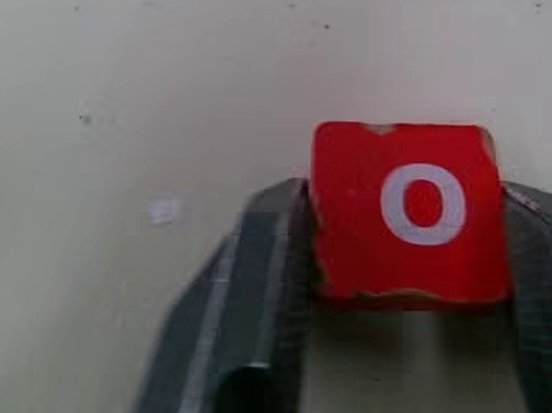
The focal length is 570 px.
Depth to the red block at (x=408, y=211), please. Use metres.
0.095 metres
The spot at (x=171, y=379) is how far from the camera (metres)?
0.064 metres
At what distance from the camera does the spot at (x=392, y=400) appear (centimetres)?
9.4 centimetres
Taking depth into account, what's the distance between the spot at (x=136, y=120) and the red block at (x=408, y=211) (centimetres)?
6.1 centimetres
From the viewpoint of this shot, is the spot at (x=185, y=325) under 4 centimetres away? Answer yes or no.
no
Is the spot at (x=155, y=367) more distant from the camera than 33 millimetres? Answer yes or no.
yes
